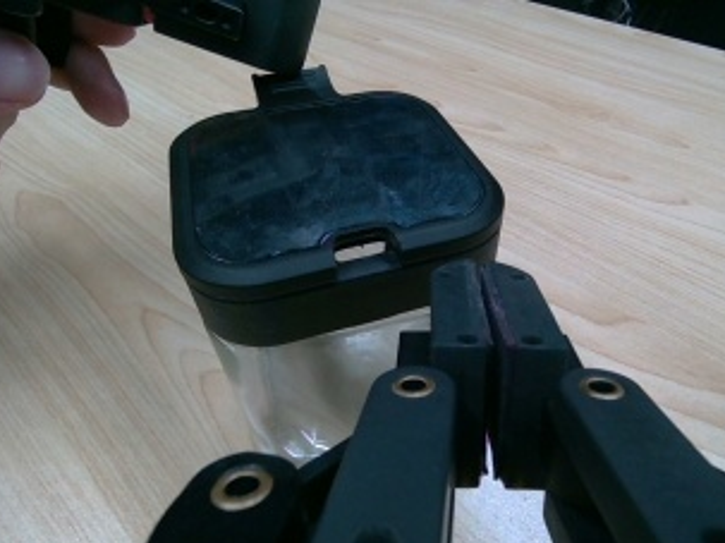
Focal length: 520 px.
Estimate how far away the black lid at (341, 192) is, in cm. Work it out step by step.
Physical span ≈ 7.1 cm
Endpoints: (173, 236), (474, 158)
Span in the image = √((474 - 173)² + (236 - 158)²) = 311 px
Distance = focal length · physical span / span in the image = 520 · 7.1 / 311 = 11.9 cm
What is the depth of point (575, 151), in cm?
30.4
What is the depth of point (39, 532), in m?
0.147
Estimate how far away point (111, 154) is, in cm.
29.6
